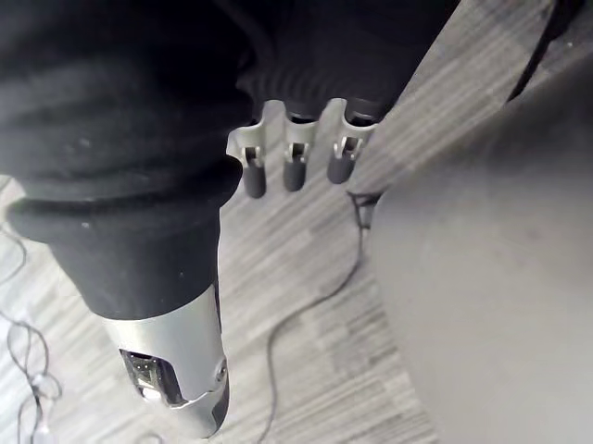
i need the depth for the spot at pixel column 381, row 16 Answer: About 6.2 centimetres from the camera.
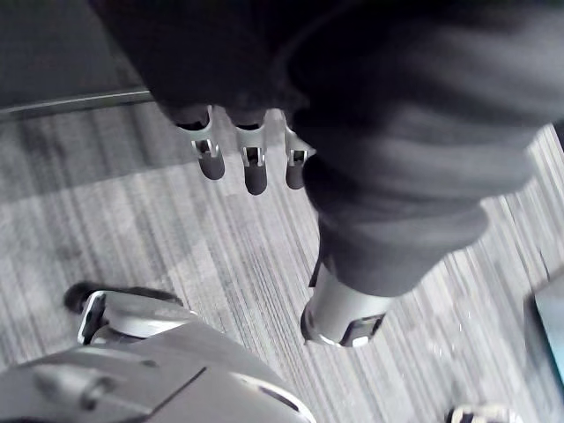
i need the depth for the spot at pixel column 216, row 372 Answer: About 18.1 centimetres from the camera.
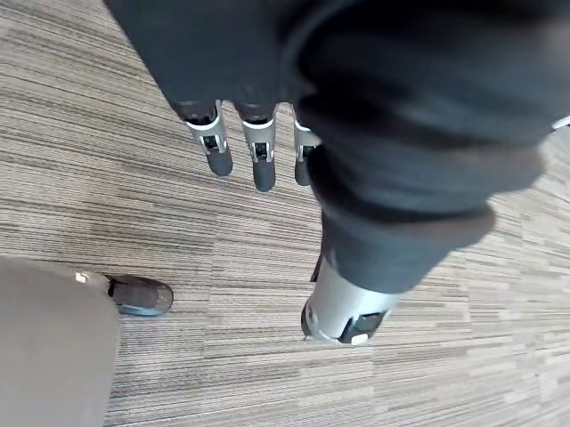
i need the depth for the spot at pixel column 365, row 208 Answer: About 7.4 centimetres from the camera.
